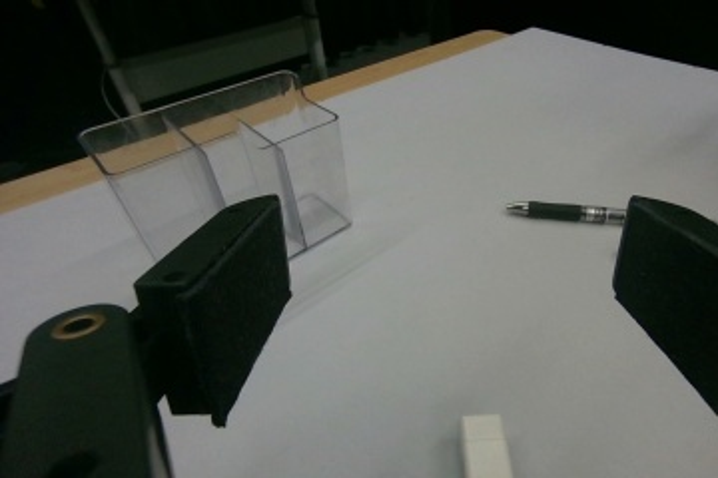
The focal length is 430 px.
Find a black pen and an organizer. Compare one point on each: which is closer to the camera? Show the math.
Black pen: at (573, 214), depth: about 31.6 cm
Organizer: at (236, 144), depth: about 24.0 cm
Compare the depths: 24.0 < 31.6
Answer: organizer
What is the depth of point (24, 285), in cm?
28.3
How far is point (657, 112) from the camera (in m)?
0.45
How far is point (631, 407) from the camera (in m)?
0.21
